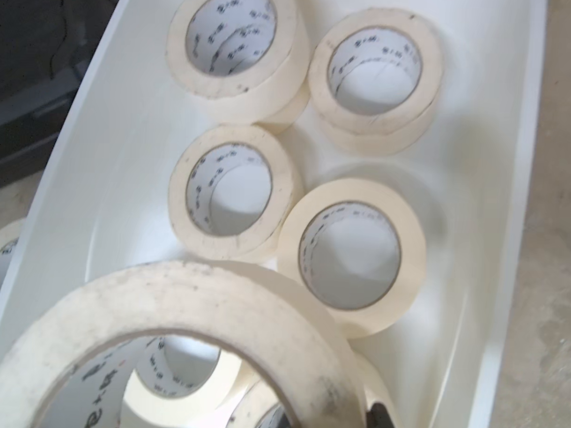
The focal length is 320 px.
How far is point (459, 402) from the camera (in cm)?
18.3
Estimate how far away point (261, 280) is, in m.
0.09
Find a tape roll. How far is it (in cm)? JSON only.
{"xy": [376, 65], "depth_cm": 31.0}
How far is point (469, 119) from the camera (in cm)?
27.9
